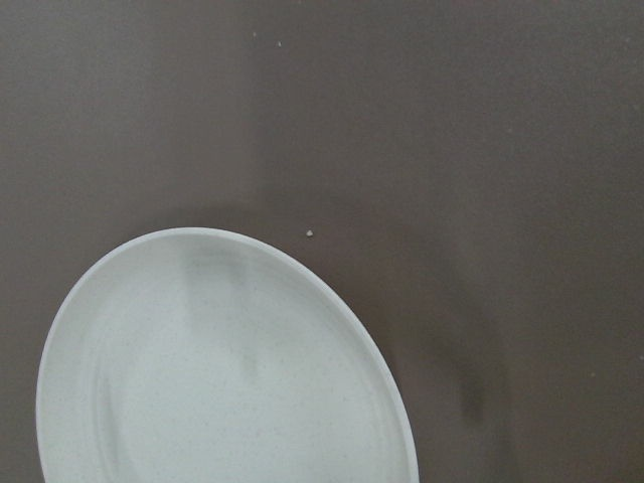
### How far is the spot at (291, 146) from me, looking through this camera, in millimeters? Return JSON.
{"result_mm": 212}

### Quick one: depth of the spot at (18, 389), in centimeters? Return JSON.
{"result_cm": 28.7}

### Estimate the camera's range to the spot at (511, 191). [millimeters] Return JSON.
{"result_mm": 179}

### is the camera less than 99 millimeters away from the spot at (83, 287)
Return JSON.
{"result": false}

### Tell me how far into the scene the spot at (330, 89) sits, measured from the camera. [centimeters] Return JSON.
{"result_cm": 20.4}

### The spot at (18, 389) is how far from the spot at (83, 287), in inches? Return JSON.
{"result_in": 4.7}

